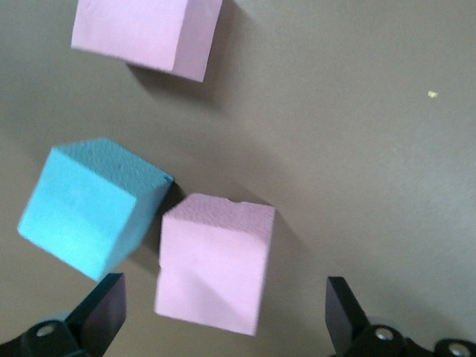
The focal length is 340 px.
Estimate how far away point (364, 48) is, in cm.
21.6
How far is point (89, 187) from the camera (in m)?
0.19
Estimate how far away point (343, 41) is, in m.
0.22
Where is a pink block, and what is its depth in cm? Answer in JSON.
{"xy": [150, 3], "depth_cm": 17.2}
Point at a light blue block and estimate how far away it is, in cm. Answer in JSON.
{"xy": [97, 197], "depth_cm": 19.4}
